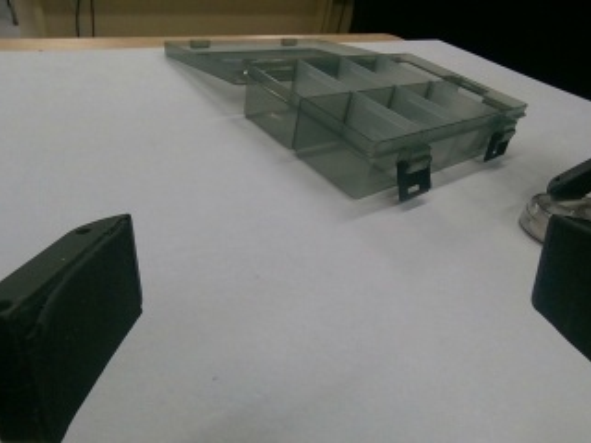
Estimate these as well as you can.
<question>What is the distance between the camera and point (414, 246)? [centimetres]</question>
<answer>22.3 cm</answer>
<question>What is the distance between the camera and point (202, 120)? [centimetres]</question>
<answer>29.6 cm</answer>
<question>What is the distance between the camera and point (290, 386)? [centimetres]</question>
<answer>14.5 cm</answer>
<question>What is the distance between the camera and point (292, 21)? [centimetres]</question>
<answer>177.4 cm</answer>
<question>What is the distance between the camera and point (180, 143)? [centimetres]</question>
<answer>26.7 cm</answer>
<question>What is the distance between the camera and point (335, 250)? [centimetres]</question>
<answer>20.8 cm</answer>
